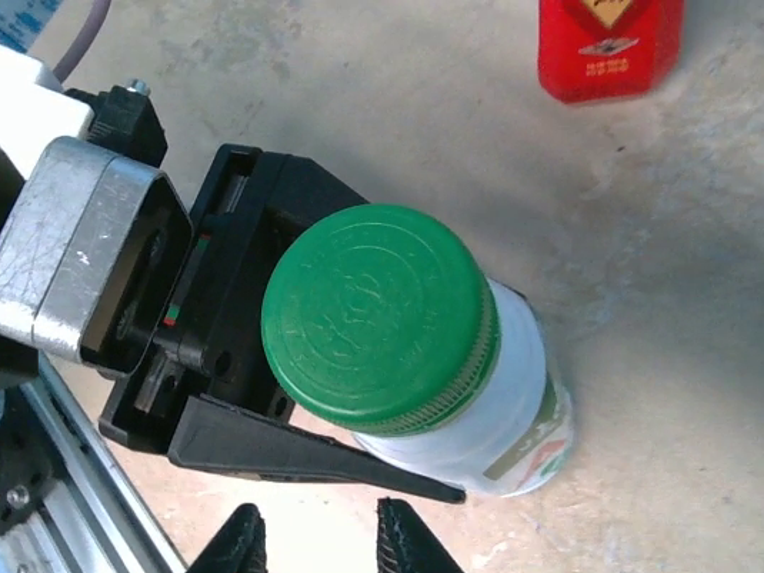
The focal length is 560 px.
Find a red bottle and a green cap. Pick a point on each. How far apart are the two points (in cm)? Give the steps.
Red bottle: pixel (603, 49), depth ≈ 24.9 cm
Green cap: pixel (380, 325), depth ≈ 9.2 cm
Offset across the image ≈ 17.5 cm
Depth offset = 24.9 - 9.2 = 15.7 cm
Distance = sqrt(offset across the image^2 + depth offset^2) = sqrt(17.5^2 + 15.7^2) = 23.5 cm
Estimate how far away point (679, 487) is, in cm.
23.8
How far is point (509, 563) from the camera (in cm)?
25.9
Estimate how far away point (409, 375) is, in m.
0.089
